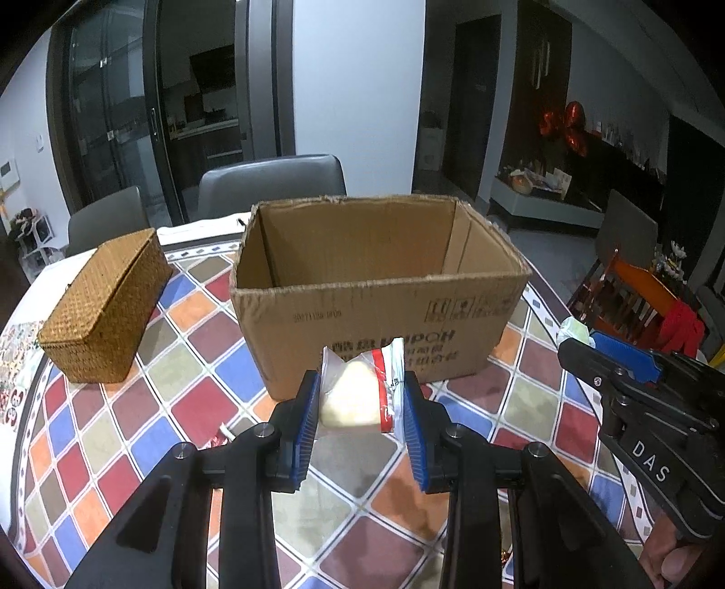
Compared to the spot at (168, 316), how much farther from the lens is the spot at (467, 166)? Answer in a sentence.

It's 227.2cm deeper.

From where this photo was taken, how far away is the spot at (505, 411)? Tell me briefly.

26.5cm or so.

If you measured straight from the spot at (259, 230) to the spot at (172, 431) with a ruler, what would you get? Tell me briefly.

24.2cm or so.

